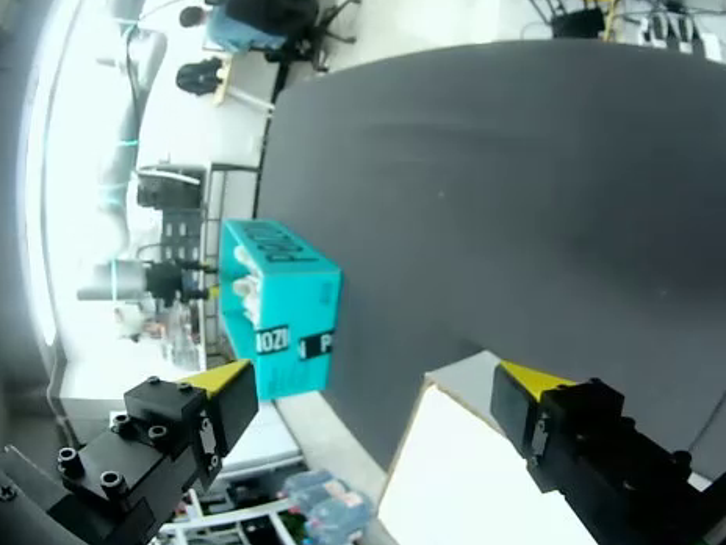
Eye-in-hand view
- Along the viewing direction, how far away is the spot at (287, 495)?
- 2.17 metres or so.
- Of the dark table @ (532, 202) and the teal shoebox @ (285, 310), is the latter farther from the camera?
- yes
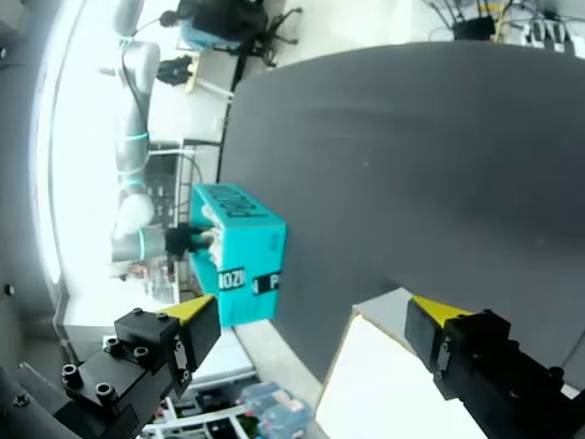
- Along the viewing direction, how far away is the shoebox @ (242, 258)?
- 0.58 metres or so.
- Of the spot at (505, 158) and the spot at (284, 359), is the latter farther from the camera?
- yes
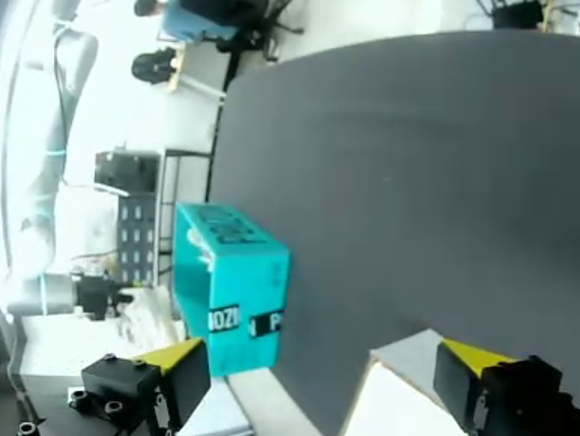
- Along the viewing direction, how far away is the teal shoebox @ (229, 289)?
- 0.57 metres or so.
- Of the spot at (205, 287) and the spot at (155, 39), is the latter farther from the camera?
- yes
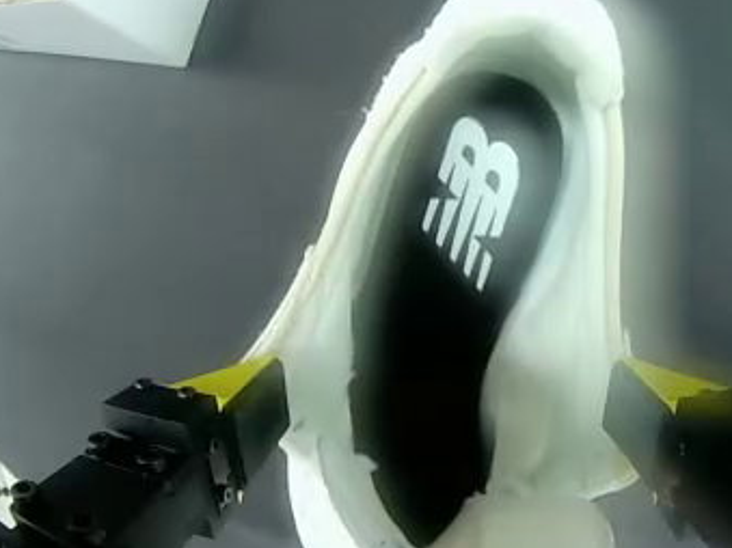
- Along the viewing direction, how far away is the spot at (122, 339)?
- 0.25 metres or so.
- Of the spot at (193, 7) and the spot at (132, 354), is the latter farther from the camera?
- yes
